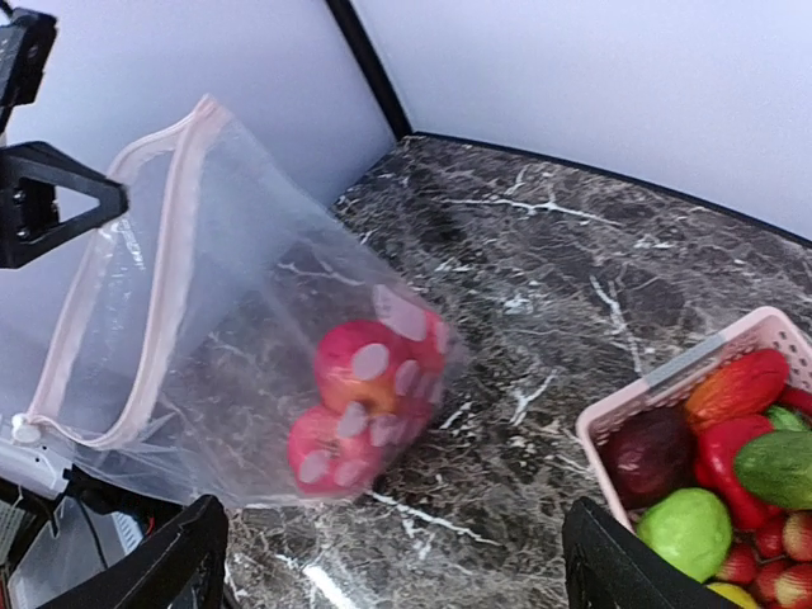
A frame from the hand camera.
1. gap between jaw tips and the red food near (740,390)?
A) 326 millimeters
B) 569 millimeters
A)
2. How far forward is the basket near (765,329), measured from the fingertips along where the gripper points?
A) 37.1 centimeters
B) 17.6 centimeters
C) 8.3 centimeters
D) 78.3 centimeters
B)
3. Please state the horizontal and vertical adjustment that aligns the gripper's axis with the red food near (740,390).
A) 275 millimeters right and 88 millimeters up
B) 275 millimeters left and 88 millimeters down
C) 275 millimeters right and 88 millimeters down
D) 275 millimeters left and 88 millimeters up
C)
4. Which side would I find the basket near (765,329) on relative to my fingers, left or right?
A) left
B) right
B)
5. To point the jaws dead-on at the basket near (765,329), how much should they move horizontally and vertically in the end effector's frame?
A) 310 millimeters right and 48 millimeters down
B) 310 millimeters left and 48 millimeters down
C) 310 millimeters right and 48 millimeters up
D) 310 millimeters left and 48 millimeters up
A)
